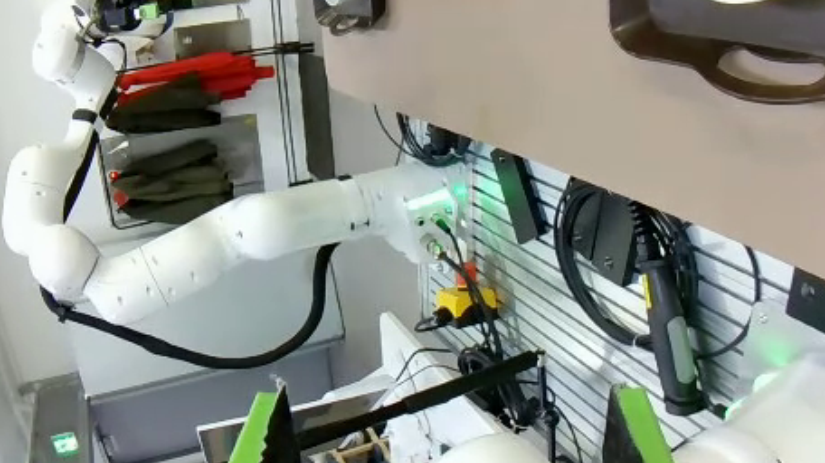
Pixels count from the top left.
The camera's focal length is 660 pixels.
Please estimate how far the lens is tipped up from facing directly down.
68 degrees
